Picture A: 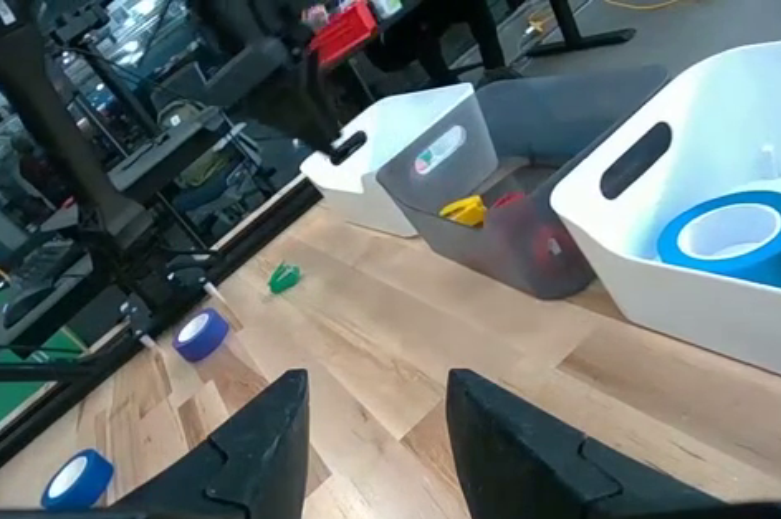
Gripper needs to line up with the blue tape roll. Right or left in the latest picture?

right

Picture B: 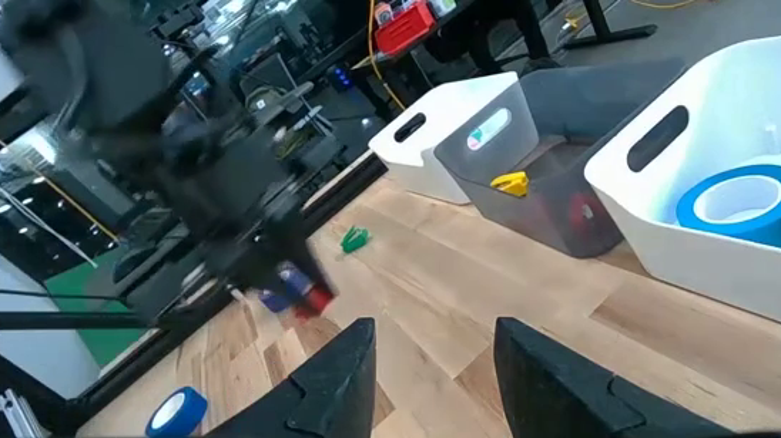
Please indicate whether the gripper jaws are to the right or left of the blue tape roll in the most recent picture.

left

